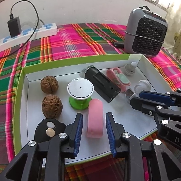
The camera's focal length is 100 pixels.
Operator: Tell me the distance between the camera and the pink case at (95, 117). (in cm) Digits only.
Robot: 10.7
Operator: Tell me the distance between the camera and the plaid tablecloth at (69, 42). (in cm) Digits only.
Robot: 26.6
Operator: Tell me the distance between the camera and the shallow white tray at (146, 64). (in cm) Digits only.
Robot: 19.7
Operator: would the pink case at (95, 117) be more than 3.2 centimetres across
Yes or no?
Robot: no
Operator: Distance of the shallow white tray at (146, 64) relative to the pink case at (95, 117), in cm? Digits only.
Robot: 16.5
